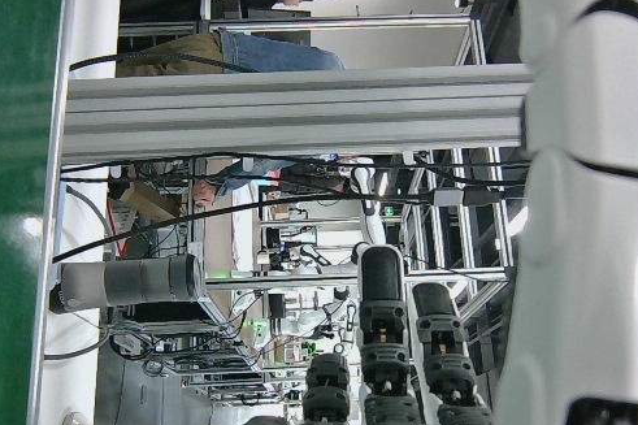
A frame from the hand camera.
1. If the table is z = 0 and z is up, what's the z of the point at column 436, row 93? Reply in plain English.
It's 24 centimeters up.
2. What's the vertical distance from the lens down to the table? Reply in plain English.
It's 12 centimeters up.
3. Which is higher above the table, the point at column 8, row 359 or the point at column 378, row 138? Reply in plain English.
The point at column 378, row 138 is higher.
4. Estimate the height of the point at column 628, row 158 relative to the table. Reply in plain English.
Its height is 16 centimeters.
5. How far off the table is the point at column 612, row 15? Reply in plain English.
Its height is 16 centimeters.
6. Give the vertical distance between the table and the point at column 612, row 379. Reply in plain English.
Its height is 16 centimeters.
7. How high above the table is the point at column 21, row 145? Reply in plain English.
Its height is 0 centimeters.
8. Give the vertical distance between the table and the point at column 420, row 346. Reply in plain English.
It's 17 centimeters up.
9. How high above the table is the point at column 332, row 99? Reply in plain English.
Its height is 16 centimeters.
